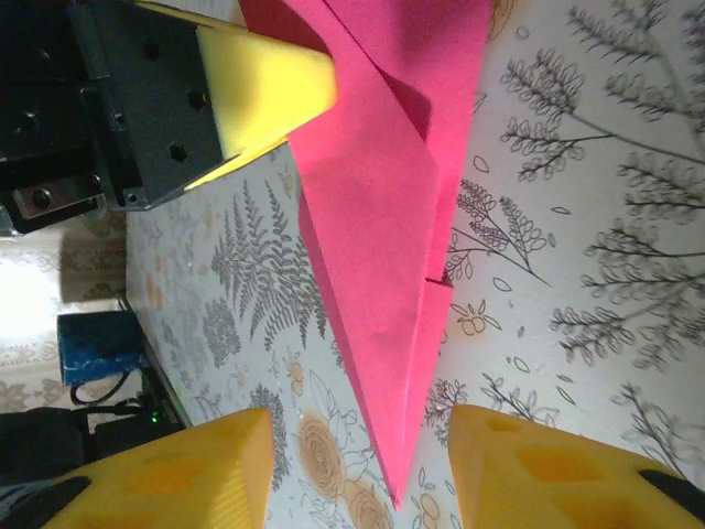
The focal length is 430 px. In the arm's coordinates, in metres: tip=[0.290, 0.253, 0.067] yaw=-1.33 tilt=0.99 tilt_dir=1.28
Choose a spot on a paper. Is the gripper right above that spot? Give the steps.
Paper: pixel (380, 159)
Where the gripper would land: (510, 381)
Gap right in the picture ≈ -0.034 m
Gap up in the picture ≈ 0.071 m
Picture right, in the arm's axes = (cos(yaw), sin(yaw)) = (cos(-1.33), sin(-1.33)) = (0.238, -0.971)
Picture up, in the arm's axes = (-sin(yaw), cos(yaw)) = (0.971, 0.238)
Move = gap right × picture right + gap up × picture up = -0.034 × (0.238, -0.971) + 0.071 × (0.971, 0.238) = (0.061, 0.050) m
New position = tip + move = (0.290, 0.253) + (0.061, 0.050) = (0.351, 0.303) m
Length of the move = √(0.061² + 0.050²) = 0.079 m
Lined up (within 0.02 m)? 0.079 ≥ 0.02, so no
